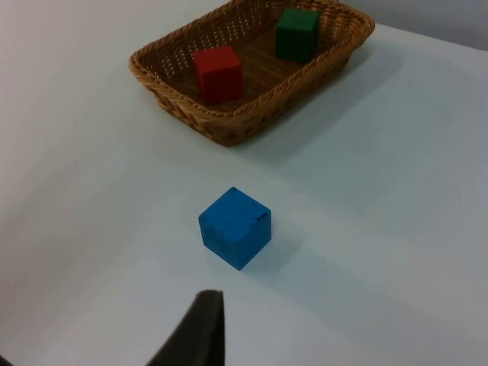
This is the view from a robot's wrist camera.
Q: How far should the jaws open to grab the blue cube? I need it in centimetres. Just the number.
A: 6.7
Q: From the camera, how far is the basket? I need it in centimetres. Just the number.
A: 49.3
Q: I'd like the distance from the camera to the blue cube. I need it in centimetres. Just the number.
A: 42.0
